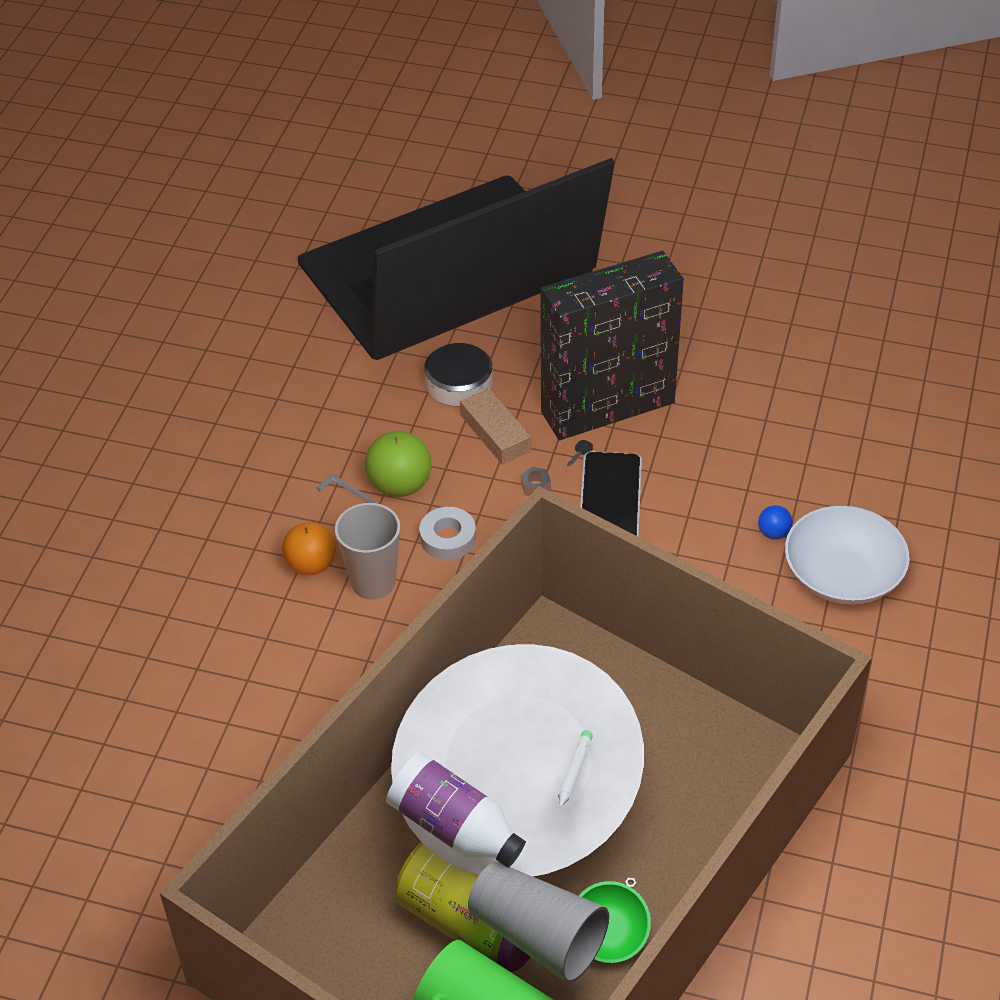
> What's nearer the camera in this picture, point [490, 119] or the laptop seen at [461, 257]?
The laptop seen at [461, 257]
> Camera-to-hex key seen at [345, 486] range? (in m)
~2.26 meters
> Of the two, the bottle seen at [453, 811] and the bowl seen at [846, 554], which is closest to the camera?
The bottle
> How far is point [225, 550] from me, looking through this camera? (in m)
~2.20 meters
